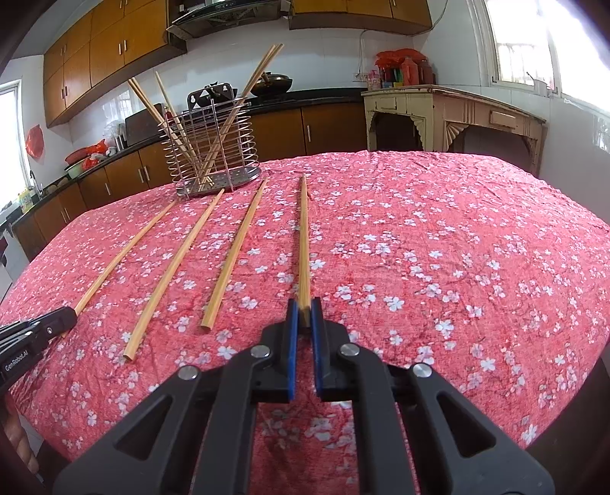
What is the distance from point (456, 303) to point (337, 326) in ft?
0.283

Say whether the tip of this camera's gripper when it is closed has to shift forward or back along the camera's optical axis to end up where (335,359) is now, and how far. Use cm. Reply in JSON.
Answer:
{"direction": "back", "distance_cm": 5.5}

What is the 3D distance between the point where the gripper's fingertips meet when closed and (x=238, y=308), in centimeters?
4.4

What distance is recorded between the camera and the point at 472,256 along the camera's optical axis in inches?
6.03

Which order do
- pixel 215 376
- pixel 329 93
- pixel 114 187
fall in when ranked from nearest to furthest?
pixel 215 376, pixel 114 187, pixel 329 93

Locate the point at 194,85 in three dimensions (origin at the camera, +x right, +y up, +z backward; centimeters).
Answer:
(-92.8, 137.9, -146.3)

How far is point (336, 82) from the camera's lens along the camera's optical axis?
1.604 meters

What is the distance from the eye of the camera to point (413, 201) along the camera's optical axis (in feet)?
0.782

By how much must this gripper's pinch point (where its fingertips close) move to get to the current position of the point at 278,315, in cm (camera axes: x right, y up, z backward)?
(-1.6, -0.3, -0.4)

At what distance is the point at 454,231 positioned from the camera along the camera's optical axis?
0.599 feet

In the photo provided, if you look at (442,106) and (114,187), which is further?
(114,187)

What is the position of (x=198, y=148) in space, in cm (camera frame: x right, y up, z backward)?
(-15.6, 14.8, -30.0)

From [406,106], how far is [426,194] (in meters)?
0.753

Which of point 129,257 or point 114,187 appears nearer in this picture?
point 129,257

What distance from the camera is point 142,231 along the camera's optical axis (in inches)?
9.85

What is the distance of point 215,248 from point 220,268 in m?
0.033

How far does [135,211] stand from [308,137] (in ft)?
4.075

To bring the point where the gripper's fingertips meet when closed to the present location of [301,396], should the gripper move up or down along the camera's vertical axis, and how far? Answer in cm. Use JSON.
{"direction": "down", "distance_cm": 3.1}

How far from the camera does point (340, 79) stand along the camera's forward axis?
1595 millimetres

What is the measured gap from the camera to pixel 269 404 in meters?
0.090

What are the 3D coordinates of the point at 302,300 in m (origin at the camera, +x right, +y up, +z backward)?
(-0.001, -0.031, -0.137)

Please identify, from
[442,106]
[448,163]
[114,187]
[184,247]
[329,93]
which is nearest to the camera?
[184,247]

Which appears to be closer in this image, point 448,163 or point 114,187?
point 448,163

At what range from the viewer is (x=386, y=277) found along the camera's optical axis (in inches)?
5.87

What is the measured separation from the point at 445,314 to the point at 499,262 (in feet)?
0.273

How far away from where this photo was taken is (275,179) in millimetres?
345
